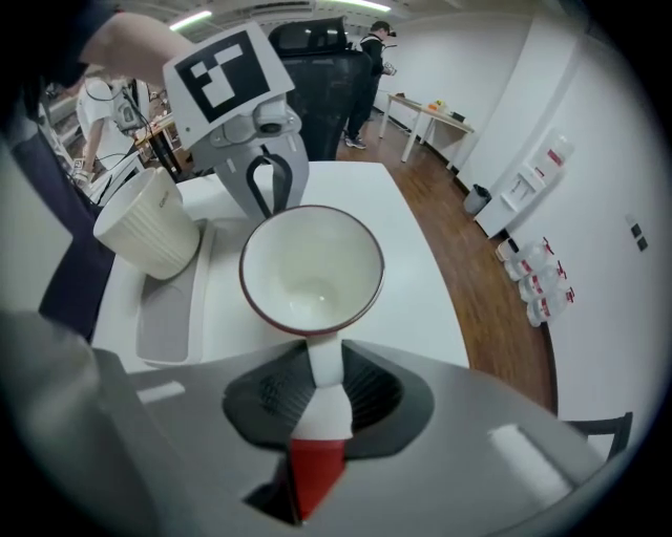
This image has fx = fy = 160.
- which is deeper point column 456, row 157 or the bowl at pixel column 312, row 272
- Point column 456, row 157.
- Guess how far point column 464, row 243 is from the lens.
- 1.23 meters.
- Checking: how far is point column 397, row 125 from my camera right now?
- 2.68 meters.
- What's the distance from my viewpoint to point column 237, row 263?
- 0.18 meters.
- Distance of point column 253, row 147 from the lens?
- 0.12 meters.
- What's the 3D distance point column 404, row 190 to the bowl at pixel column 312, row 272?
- 1.75 meters.
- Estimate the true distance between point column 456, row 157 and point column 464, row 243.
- 1.69 meters.
